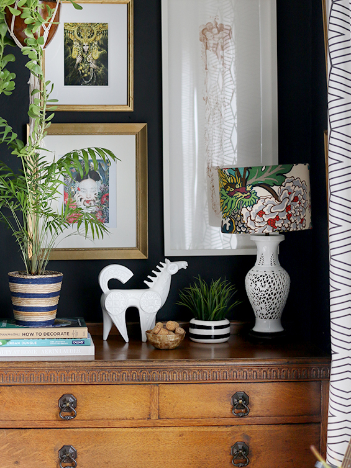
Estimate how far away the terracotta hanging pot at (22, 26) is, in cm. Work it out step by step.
Endpoints: (5, 19), (59, 19)
Real span ≈ 20.1 cm
Apparent span = 59 − 5 = 54 px
Focal length ≈ 560 px
Depth = focal length × real span / apparent span = 560 × 20.1 / 54 = 208.4 cm
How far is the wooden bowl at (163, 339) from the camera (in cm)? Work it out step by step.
Endpoints: (146, 337), (184, 338)
Real span ≈ 14.2 cm
Apparent span = √((184 − 146)² + (338 − 337)²) = 38 px
Depth = focal length × real span / apparent span = 560 × 14.2 / 38 = 209.3 cm
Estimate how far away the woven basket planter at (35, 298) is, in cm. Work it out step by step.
Endpoints: (44, 271), (44, 326)
Real span ≈ 20.8 cm
Apparent span = 326 − 271 = 55 px
Depth = focal length × real span / apparent span = 560 × 20.8 / 55 = 211.8 cm
